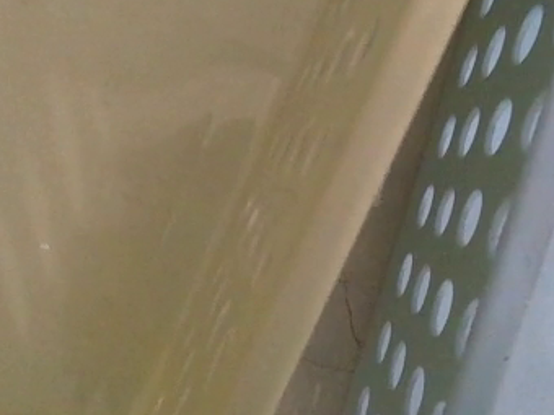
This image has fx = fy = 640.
From the viewpoint of this photo, the spot at pixel (44, 137) is 148 mm away.
Seen from the camera, the spot at pixel (114, 142) lies at a depth of 148 mm.
In camera coordinates, the spot at pixel (93, 205) has a depth of 149 mm.
